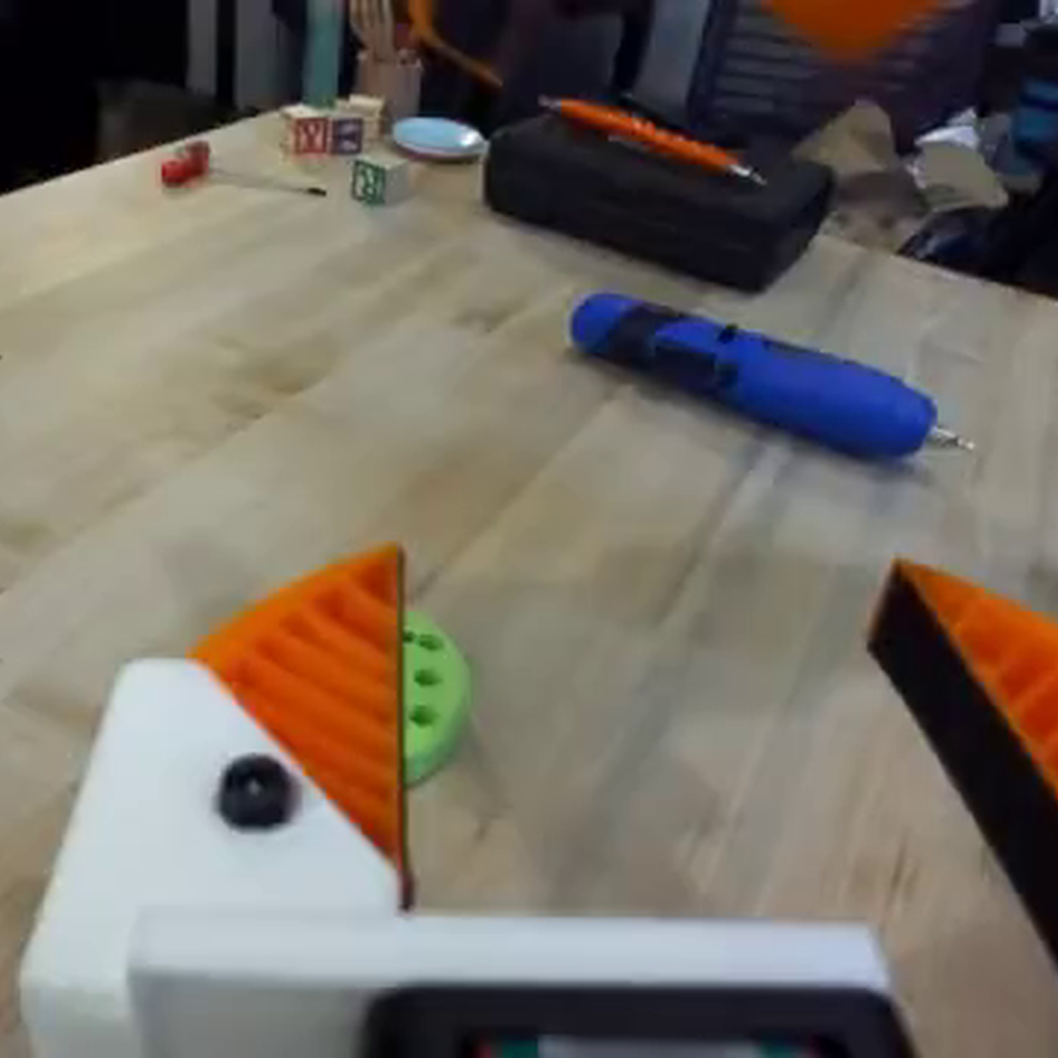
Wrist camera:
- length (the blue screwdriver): 24.0 centimetres.
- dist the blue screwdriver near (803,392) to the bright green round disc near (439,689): 31.8 centimetres.
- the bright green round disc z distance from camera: 37.5 centimetres.
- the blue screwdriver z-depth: 57.7 centimetres.
